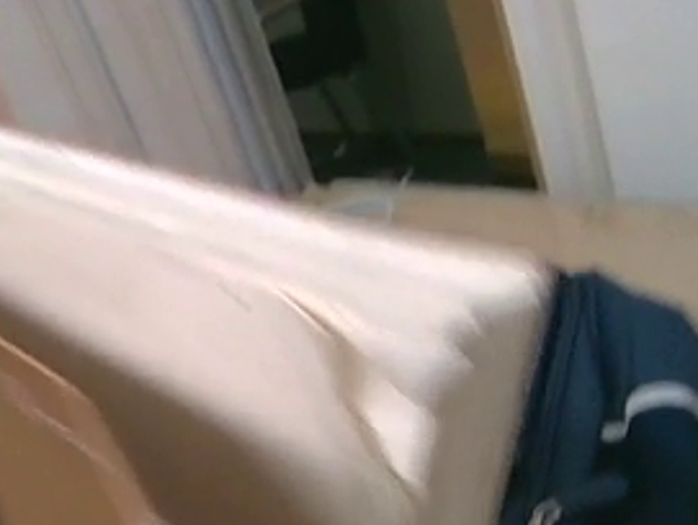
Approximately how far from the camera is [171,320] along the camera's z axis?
0.115m

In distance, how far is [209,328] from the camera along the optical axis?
11.2cm

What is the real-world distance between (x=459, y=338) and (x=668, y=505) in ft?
1.165

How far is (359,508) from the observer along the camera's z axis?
0.345ft

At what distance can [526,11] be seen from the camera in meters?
0.844

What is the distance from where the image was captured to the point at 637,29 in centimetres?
78.4

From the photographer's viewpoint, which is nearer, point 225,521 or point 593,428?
point 225,521

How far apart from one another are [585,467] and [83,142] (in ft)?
1.948

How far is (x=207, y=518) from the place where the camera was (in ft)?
0.389

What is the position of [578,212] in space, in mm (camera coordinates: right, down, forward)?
(165, -35, 786)

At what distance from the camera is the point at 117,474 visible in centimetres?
12.3

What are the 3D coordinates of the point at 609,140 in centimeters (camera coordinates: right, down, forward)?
(20.0, -9.4, 84.9)

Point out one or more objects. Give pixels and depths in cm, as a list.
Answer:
- backpack (588, 513): 43.4 cm
- book (73, 513): 13.2 cm

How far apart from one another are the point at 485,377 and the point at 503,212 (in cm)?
72.6

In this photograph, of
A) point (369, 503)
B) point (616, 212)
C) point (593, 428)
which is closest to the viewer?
point (369, 503)

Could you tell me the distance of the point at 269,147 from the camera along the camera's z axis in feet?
3.375

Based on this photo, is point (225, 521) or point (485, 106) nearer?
point (225, 521)

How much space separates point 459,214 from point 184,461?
0.741 metres
